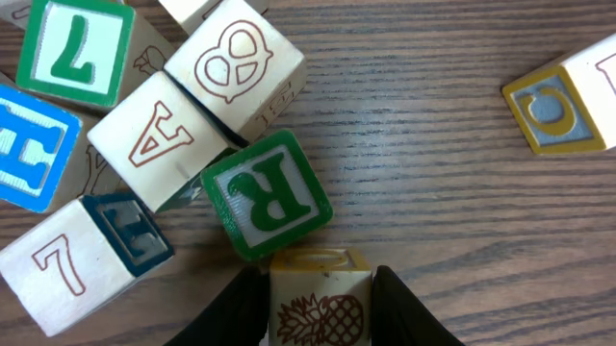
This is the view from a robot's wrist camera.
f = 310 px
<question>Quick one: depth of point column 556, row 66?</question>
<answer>Roughly 9.3 centimetres</answer>
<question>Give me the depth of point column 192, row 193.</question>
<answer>Roughly 10.7 centimetres</answer>
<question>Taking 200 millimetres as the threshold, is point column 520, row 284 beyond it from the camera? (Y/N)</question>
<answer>N</answer>
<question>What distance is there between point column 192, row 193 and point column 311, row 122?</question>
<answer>Roughly 5.1 centimetres</answer>
